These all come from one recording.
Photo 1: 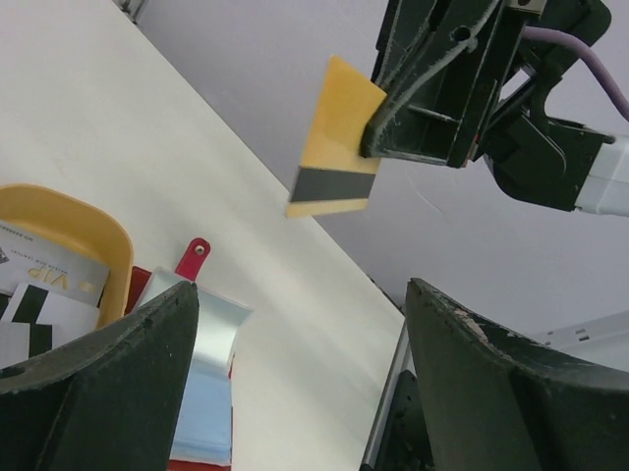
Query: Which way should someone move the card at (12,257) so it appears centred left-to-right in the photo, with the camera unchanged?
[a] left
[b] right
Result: b
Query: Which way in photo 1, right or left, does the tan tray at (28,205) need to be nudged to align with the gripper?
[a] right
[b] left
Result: a
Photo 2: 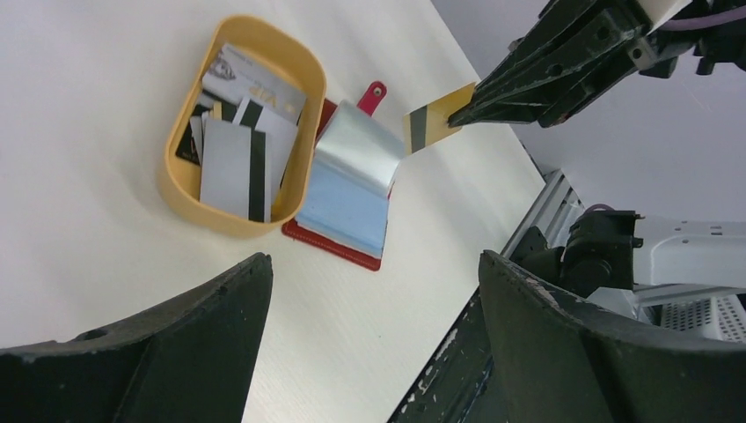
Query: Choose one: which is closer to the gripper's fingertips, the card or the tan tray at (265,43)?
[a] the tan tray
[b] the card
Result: b
